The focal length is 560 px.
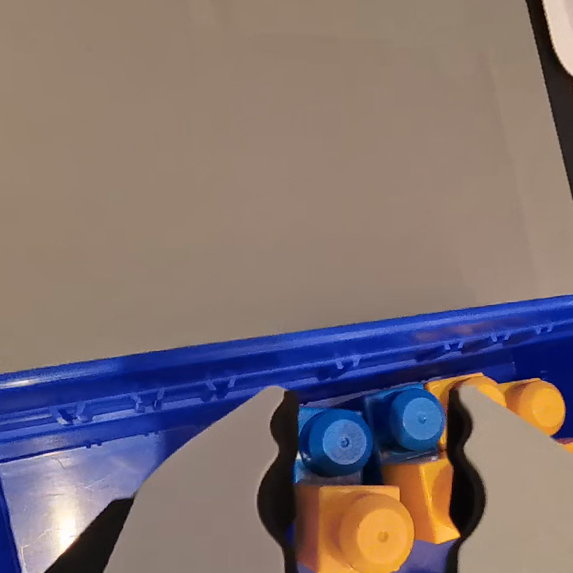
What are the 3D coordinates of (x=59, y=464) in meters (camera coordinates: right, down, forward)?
(-0.093, 0.077, 0.242)

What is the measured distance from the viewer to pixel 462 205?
1.093 ft

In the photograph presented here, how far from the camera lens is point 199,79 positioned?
314 millimetres

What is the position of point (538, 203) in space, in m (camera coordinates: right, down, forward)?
(0.157, -0.048, 0.347)

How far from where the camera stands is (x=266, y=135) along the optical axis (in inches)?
12.38

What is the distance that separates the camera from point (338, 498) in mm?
185

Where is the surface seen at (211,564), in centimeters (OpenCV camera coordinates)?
(-1.1, 4.0, 7.7)

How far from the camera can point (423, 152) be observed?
336 millimetres

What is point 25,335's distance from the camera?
0.848ft

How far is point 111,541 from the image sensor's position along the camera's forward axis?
84mm

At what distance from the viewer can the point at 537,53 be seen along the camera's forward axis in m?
0.379

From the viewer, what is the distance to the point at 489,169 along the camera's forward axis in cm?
34.5
